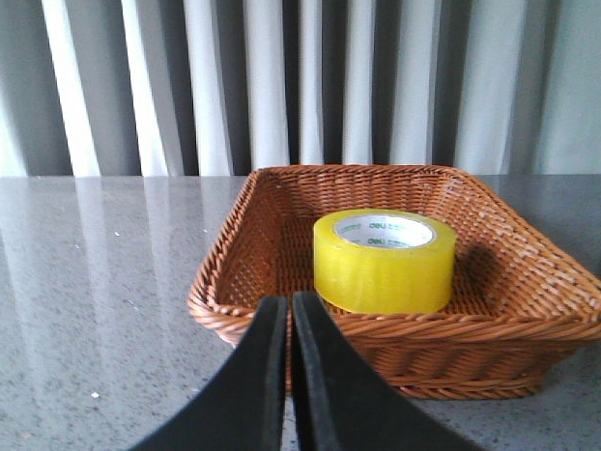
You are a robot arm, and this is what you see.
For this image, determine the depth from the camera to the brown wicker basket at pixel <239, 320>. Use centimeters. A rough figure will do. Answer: 25
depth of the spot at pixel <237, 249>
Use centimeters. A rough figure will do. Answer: 36
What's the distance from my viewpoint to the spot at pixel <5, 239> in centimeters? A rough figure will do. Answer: 53
